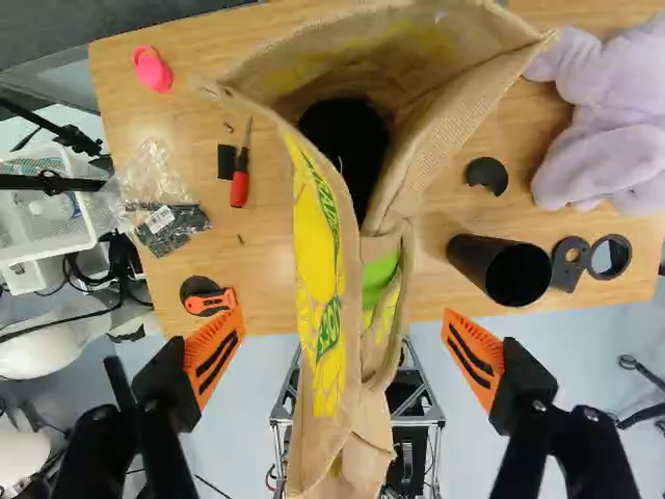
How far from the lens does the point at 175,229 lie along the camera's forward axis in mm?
473

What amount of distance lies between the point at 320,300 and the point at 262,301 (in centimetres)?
20.3

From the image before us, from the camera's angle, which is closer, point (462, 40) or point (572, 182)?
point (462, 40)

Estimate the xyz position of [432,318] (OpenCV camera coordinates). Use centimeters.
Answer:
(18.7, 12.2, 50.9)

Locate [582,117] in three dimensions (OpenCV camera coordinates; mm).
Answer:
(353, -207, 355)

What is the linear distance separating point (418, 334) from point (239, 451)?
129.3 centimetres

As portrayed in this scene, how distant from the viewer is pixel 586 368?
1257 mm

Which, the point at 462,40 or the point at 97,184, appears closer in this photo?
the point at 462,40

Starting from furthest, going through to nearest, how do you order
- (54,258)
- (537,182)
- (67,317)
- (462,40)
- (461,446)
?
(461,446)
(54,258)
(67,317)
(537,182)
(462,40)

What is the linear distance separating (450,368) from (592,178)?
1.202 m

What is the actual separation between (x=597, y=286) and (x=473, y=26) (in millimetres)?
565

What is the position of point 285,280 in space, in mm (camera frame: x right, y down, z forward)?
(-112, 42, 500)

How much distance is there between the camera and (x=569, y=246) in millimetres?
454

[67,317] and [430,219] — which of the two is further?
[67,317]

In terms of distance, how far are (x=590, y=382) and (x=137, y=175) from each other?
203.9cm

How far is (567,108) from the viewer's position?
1.353 feet

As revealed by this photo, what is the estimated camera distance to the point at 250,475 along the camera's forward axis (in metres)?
1.529

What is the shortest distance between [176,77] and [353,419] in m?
0.583

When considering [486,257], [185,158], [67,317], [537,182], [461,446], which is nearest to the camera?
[486,257]

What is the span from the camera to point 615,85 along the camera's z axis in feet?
1.002

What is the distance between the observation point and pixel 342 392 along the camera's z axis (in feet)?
0.799

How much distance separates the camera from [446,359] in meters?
1.283

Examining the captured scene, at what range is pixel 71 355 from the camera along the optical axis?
514 mm
